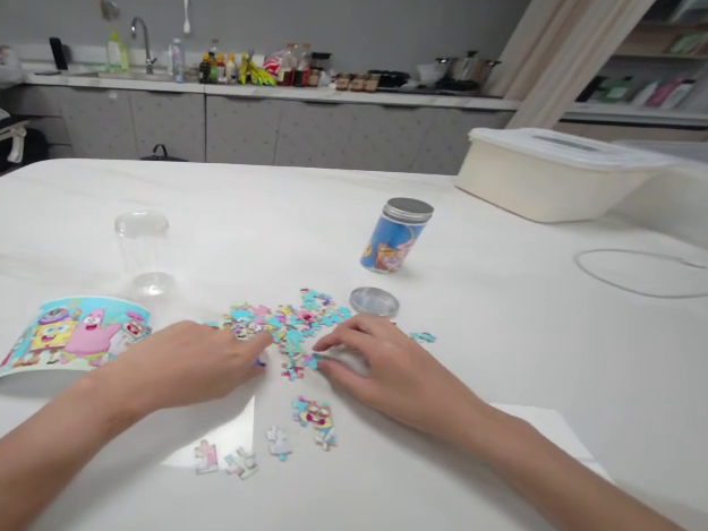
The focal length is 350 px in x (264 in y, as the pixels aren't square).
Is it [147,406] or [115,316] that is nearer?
[147,406]

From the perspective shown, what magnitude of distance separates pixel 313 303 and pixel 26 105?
2.407 m

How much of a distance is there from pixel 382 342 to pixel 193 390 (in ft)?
0.504

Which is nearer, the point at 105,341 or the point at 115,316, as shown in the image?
the point at 105,341

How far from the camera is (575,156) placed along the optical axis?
709 millimetres

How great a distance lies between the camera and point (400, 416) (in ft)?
0.935

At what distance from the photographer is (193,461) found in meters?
0.237

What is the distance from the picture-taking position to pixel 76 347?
240 mm

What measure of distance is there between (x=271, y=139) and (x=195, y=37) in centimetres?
93.3

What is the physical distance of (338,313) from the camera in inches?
16.34

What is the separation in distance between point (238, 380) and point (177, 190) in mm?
486

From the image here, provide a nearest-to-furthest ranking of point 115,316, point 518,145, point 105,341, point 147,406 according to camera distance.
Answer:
point 147,406
point 105,341
point 115,316
point 518,145

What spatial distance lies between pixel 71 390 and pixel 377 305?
32.6cm

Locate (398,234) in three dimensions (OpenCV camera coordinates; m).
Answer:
(0.049, -0.051, 0.472)

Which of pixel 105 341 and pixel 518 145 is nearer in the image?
pixel 105 341

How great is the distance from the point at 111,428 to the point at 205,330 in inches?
4.00

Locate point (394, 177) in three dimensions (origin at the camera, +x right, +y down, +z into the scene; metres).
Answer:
(0.084, -0.275, 0.886)

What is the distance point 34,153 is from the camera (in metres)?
1.560

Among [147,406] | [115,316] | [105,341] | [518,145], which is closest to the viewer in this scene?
[147,406]

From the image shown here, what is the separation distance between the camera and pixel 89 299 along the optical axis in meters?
0.291

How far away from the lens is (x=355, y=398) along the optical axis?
0.999 feet

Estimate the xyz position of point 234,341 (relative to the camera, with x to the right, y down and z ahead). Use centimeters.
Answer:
(-8.9, 7.8, 25.7)

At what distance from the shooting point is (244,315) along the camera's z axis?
1.212 ft
